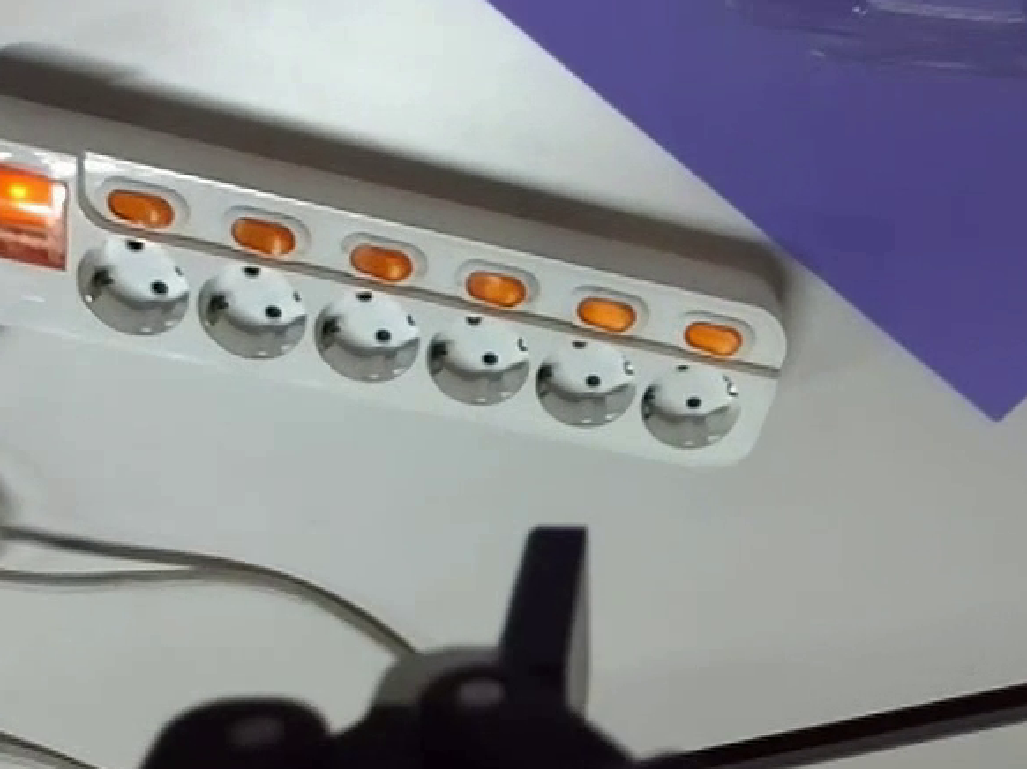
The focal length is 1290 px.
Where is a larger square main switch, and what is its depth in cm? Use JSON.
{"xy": [20, 207], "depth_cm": 44.8}
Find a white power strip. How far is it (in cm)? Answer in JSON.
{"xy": [457, 314], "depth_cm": 48.1}
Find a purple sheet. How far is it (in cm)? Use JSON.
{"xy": [985, 242], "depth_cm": 51.4}
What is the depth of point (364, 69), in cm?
46.5
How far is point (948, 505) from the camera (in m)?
0.592
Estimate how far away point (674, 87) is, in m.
0.472
